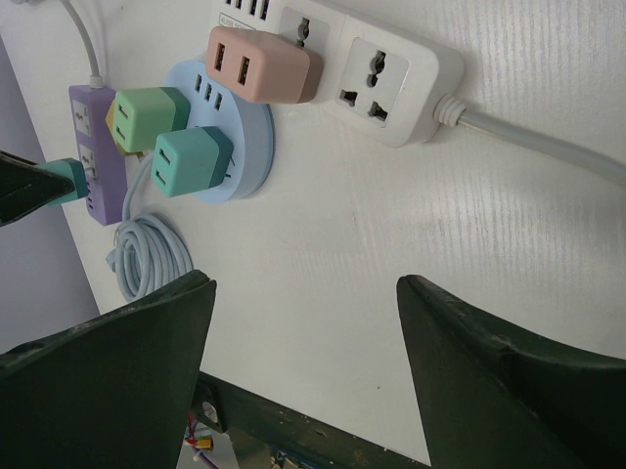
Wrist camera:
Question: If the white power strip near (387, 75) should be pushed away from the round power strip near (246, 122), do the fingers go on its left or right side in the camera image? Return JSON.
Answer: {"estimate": "left"}

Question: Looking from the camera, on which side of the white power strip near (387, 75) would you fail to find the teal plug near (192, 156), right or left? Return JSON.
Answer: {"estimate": "right"}

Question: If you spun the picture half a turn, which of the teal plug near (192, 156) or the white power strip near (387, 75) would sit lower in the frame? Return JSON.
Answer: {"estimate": "the white power strip"}

